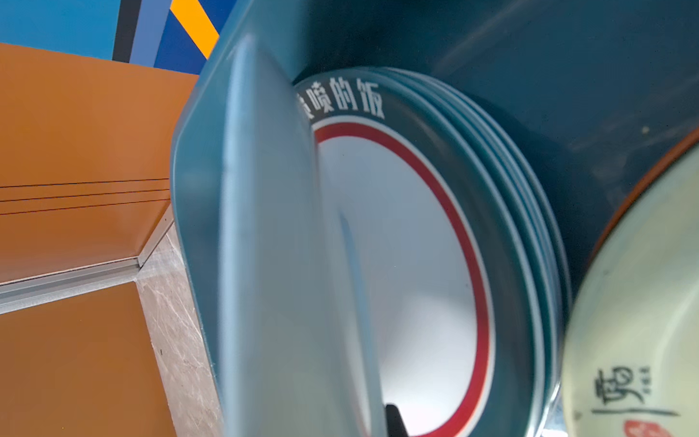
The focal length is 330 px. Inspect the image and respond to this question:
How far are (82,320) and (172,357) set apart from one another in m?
0.234

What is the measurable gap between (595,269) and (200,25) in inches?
10.65

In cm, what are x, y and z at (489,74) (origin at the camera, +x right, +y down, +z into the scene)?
(5.3, -5.0, 12.3)

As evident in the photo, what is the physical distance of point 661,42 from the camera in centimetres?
9.0

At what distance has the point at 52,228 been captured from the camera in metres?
0.462

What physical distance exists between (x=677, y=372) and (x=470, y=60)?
112mm

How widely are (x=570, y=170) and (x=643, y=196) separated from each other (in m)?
0.038

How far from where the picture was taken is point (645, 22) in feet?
0.301

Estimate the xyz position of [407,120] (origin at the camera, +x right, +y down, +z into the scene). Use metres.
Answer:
(0.020, -0.030, 0.110)

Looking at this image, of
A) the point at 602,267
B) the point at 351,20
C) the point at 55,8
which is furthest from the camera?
the point at 55,8

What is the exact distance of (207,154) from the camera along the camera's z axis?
191mm

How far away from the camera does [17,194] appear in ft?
1.178

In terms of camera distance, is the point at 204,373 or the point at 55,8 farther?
the point at 204,373

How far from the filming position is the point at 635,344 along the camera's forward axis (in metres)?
0.081

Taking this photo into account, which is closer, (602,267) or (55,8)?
(602,267)

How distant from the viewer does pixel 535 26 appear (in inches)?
4.36

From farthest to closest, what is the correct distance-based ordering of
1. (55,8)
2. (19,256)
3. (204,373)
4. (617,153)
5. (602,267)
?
1. (19,256)
2. (204,373)
3. (55,8)
4. (617,153)
5. (602,267)

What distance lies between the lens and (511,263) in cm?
9.2

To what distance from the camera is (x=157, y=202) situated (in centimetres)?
50.4

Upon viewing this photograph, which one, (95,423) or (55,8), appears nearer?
(55,8)

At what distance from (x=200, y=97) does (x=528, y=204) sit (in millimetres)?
144

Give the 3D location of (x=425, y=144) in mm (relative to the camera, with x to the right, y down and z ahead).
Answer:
(25, -22, 107)

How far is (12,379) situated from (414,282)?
801 mm
